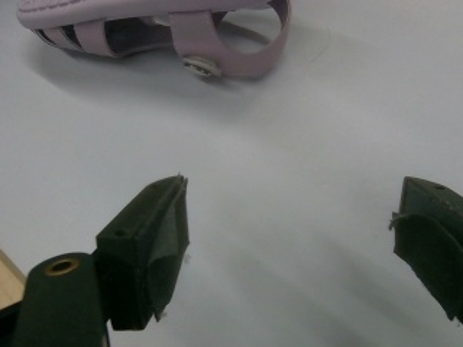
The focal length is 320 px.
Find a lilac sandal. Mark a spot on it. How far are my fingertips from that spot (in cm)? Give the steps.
Where the fingertips would meet: pixel (287, 191), depth: about 11.2 cm
Lilac sandal: pixel (126, 32), depth: about 19.3 cm
Ahead = object depth - fingertip depth = 19.3 - 11.2 = 8.1 cm
Right of the fingertips: about -9.3 cm
Down from the fingertips: about -9.4 cm
Straight-line distance = sqrt(ahead^2 + right^2 + down^2) = sqrt(8.1^2 + (-9.3)^2 + (-9.4)^2) = 15.5 cm
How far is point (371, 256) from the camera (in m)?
0.129
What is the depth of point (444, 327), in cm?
11.4
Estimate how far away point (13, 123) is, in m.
0.172
